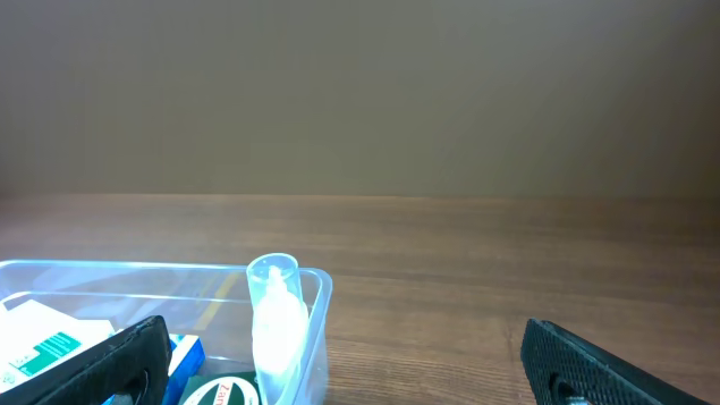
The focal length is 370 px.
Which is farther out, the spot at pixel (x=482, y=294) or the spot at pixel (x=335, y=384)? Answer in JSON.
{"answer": "spot at pixel (x=482, y=294)"}
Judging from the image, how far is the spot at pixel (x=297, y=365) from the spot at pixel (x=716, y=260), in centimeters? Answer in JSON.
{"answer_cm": 49.5}
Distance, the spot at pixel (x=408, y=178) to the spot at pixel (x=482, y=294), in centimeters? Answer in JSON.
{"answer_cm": 26.5}
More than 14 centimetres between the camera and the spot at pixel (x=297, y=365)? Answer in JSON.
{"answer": true}
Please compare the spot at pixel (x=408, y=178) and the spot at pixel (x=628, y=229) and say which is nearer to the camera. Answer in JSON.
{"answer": "spot at pixel (x=628, y=229)"}
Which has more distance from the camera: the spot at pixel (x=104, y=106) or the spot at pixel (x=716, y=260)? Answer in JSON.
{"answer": "spot at pixel (x=104, y=106)"}
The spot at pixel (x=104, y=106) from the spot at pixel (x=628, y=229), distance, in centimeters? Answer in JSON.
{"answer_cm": 86.3}
